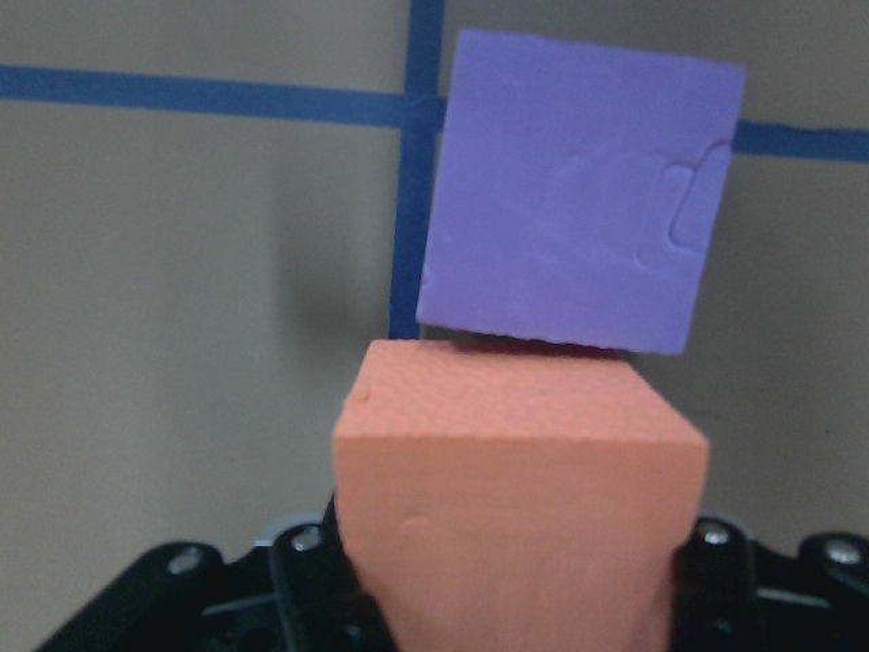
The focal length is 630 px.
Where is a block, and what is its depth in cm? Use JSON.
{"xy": [520, 481], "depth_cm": 10.7}
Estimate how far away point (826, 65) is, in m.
0.179
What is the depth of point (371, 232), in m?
0.184
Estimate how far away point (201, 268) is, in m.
0.187
